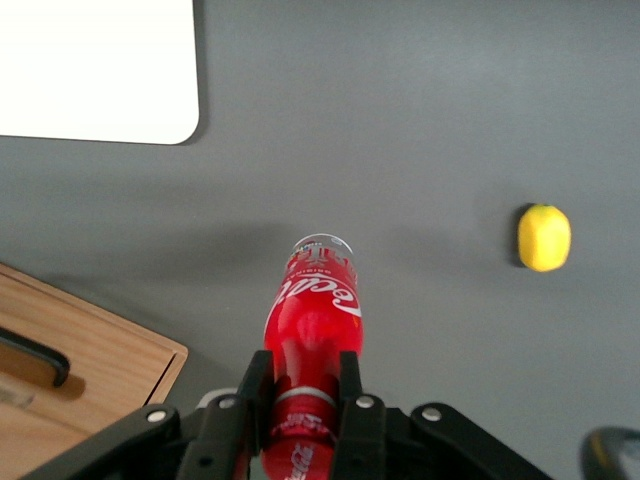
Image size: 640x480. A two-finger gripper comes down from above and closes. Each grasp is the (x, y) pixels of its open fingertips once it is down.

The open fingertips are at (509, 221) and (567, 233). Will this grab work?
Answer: Yes

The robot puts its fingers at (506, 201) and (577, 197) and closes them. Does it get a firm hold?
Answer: No

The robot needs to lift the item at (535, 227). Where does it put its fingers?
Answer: [[500, 240], [574, 233]]

